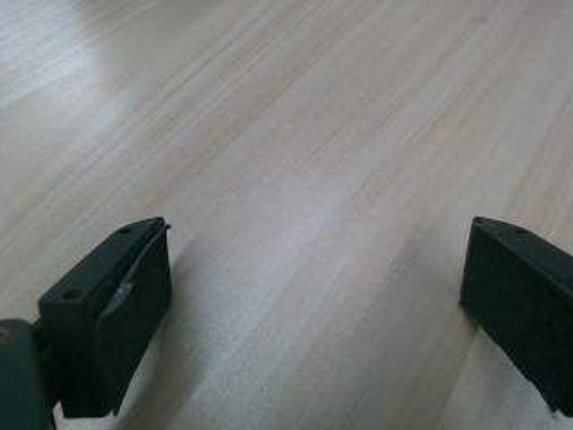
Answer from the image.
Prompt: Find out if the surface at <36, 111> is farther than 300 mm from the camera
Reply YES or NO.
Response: NO.

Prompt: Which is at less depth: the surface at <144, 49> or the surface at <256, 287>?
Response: That would be the surface at <256, 287>.

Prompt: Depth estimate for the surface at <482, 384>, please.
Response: 101 mm.

